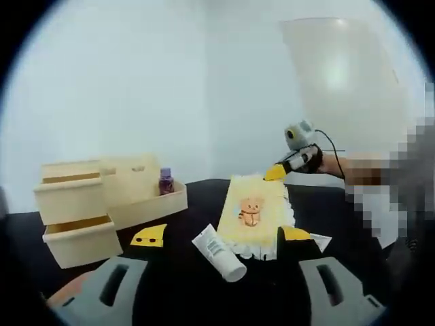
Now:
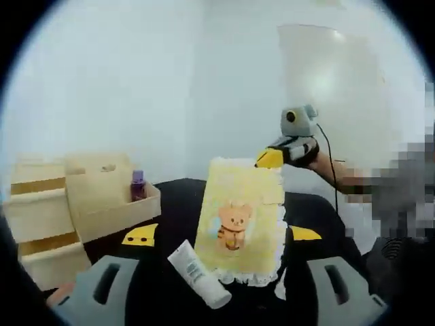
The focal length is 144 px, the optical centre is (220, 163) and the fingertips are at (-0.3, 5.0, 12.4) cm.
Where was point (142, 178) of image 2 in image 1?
[170, 175]
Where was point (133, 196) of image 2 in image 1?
[161, 191]
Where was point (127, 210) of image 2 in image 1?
[155, 203]
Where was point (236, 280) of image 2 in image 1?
[253, 256]
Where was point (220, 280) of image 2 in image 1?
[239, 254]
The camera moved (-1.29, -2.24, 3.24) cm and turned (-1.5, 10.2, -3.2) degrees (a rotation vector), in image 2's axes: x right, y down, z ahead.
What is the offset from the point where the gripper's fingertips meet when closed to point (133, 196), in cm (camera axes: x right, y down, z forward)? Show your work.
In image 1: (161, 191)
Lens distortion: too large to triangulate
Estimated depth ≈ 28.2 cm
Right of the camera ≈ -20.0 cm
Down from the camera ≈ 7.7 cm
From the fingertips = (right, down, depth) - fingertips = (-20.0, 7.7, 28.2) - (-0.3, 5.0, 12.4) = (-19.7, 2.7, 15.8) cm
Between the fingers? no
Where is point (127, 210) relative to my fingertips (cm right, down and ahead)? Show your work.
In image 1: (155, 203)
Lens distortion: too large to triangulate
Estimated depth ≈ 23.3 cm
Right of the camera ≈ -18.6 cm
Down from the camera ≈ 9.4 cm
From the fingertips = (right, down, depth) - fingertips = (-18.6, 9.4, 23.3) - (-0.3, 5.0, 12.4) = (-18.3, 4.4, 10.9) cm
Between the fingers? no
